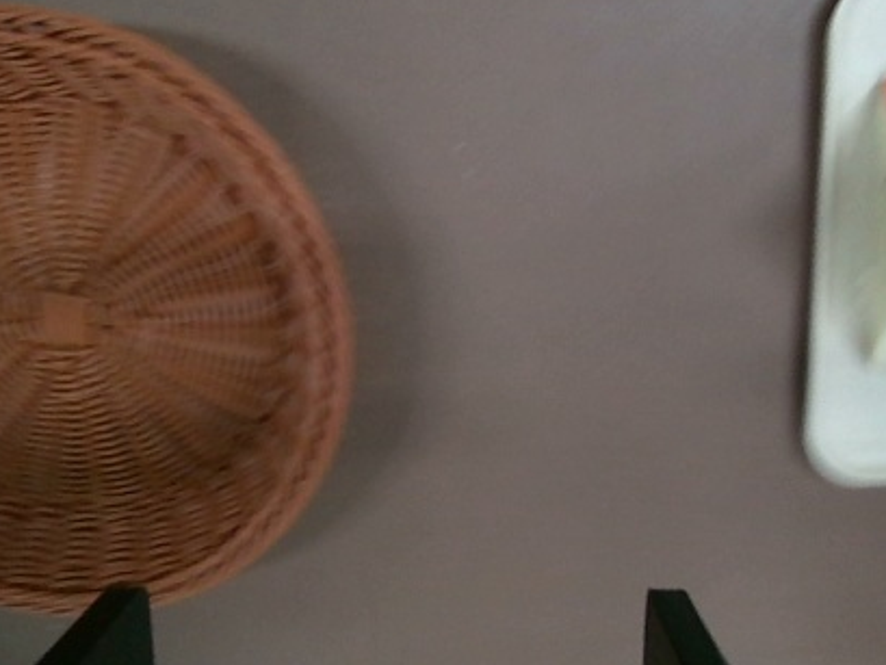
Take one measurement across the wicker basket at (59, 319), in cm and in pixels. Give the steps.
True span ≈ 28.8 cm
Edges: (59, 14), (59, 609)
Span in pixels = 609 - 14 = 595 px
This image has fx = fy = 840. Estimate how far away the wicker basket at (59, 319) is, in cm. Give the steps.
Distance from the camera = focal length × true span / span in pixels = 840 × 28.8 / 595 = 40.7 cm
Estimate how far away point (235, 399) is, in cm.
44.0
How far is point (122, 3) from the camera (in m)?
0.40
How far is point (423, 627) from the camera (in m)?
0.49
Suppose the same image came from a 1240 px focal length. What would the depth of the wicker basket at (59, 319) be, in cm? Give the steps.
Distance from the camera = focal length × true span / span in pixels = 1240 × 28.8 / 595 = 60.0 cm
